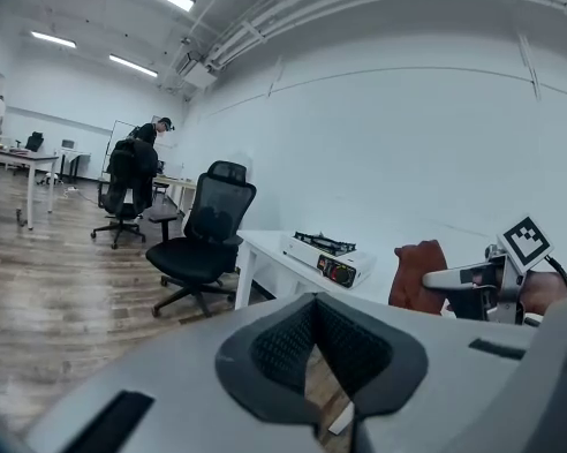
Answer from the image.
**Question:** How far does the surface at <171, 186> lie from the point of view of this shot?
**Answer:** approximately 4603mm

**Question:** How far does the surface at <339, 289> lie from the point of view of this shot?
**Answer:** approximately 532mm

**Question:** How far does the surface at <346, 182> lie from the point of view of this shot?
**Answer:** approximately 1135mm

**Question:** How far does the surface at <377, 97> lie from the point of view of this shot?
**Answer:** approximately 948mm

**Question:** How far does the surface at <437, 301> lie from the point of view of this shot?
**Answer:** approximately 194mm

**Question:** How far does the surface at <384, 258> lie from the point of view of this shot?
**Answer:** approximately 954mm

